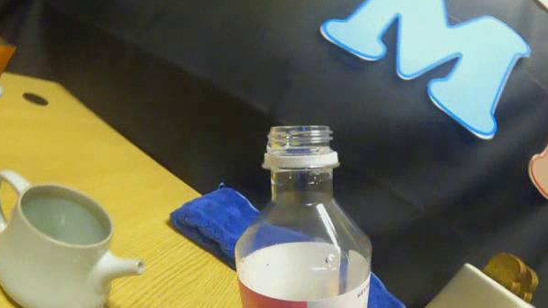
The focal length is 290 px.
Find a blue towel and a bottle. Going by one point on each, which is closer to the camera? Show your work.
Blue towel: at (212, 218), depth ≈ 36.6 cm
Bottle: at (302, 248), depth ≈ 9.8 cm
Comparison: 9.8 < 36.6
Closer: bottle
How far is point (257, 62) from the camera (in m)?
0.418
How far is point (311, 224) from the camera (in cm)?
10.2
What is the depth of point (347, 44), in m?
0.416
